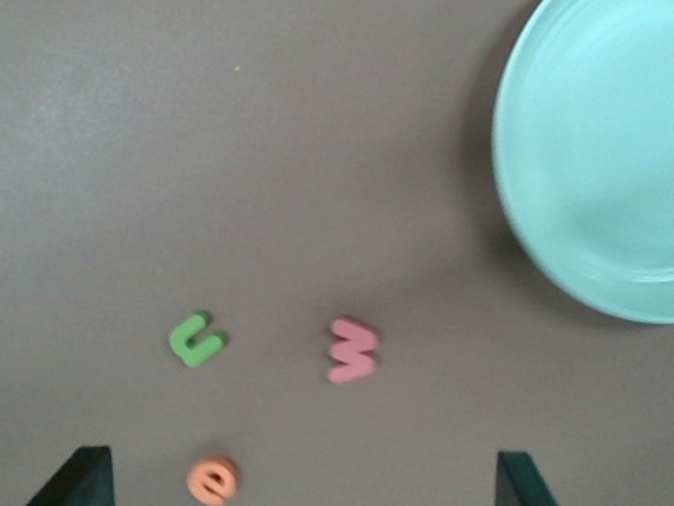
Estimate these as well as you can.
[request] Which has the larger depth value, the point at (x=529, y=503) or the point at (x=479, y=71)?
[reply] The point at (x=479, y=71)
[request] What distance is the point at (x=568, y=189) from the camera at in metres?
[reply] 0.337 m
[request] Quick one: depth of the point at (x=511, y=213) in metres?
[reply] 0.317 m
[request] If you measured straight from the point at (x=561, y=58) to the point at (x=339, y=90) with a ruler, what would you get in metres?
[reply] 0.114 m
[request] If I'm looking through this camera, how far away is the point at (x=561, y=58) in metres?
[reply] 0.323 m
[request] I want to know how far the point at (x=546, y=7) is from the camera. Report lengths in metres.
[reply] 0.298 m
